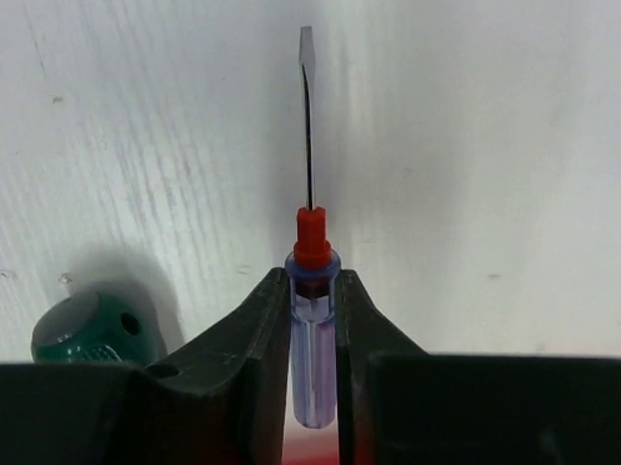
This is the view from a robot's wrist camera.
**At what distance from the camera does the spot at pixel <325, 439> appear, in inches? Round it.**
The depth is 8 inches.

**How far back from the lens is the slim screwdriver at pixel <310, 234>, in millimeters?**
Maybe 137 millimeters.

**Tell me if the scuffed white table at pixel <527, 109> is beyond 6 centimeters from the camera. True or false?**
true

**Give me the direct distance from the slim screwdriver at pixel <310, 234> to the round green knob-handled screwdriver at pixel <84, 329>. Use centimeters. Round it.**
7 centimeters

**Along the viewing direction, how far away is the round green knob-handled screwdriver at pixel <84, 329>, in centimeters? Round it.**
About 15 centimeters from the camera.

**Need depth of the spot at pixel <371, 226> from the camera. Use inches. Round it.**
Approximately 7 inches.

